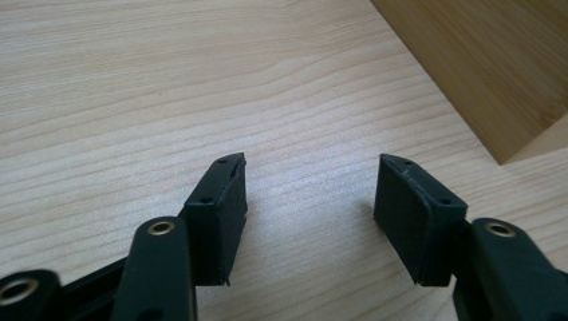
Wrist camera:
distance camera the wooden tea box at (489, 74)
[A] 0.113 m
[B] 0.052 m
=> A
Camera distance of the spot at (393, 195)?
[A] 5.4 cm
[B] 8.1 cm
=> B
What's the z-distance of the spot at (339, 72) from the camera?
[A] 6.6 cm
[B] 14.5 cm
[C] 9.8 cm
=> B
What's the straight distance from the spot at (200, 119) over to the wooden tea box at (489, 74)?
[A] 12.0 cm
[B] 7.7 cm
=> A
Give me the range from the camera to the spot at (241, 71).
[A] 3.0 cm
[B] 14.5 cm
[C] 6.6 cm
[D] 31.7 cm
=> B
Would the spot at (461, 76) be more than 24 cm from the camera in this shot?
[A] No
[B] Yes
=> A
